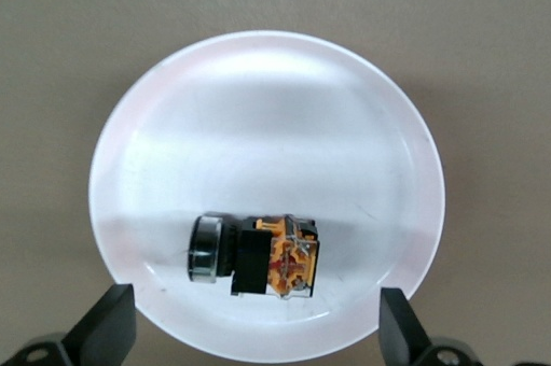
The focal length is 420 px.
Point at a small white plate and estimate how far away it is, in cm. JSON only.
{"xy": [253, 123], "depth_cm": 22.4}
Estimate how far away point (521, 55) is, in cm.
21.6
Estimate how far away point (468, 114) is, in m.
0.223
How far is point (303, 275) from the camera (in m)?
0.215
